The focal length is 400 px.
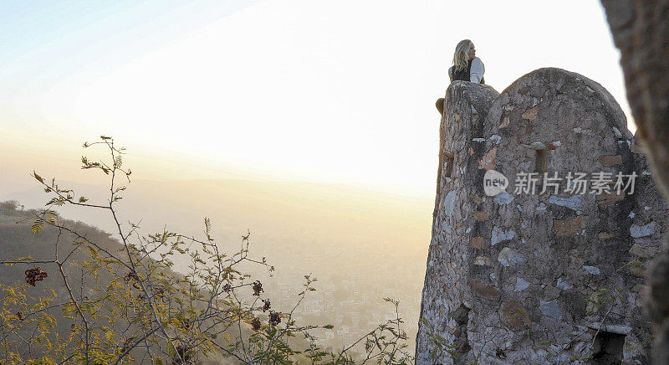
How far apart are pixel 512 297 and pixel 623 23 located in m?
2.93

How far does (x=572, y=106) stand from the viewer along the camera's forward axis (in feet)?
10.3

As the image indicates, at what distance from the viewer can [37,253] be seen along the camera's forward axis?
45.4ft

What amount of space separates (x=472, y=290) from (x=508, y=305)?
1.05 ft

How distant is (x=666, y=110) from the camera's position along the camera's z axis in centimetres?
66

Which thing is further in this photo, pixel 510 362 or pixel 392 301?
pixel 392 301

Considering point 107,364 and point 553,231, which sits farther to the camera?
point 553,231

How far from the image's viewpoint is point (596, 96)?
10.1 ft

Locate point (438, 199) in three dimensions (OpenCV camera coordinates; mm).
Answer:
(1117, 184, 4281)

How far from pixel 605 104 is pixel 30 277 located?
13.1 feet

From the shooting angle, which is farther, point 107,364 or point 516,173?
point 516,173

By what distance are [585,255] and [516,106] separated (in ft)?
4.33

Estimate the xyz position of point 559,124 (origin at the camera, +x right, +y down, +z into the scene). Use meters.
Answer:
(1.79, -0.46, 3.17)

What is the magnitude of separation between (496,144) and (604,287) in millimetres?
1369

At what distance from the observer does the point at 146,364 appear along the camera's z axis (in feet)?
30.5

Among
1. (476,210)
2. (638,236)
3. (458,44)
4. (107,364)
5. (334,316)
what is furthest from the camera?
(334,316)

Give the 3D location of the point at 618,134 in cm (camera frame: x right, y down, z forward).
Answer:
(211, -36, 297)

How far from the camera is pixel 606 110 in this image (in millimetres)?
3018

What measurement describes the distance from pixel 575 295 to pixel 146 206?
199 ft

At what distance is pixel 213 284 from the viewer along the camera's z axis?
292 cm

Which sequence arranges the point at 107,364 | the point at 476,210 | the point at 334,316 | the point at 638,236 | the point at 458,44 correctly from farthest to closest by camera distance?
the point at 334,316, the point at 458,44, the point at 476,210, the point at 638,236, the point at 107,364

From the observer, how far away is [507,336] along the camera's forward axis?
10.5 feet

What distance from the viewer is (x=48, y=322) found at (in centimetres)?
260
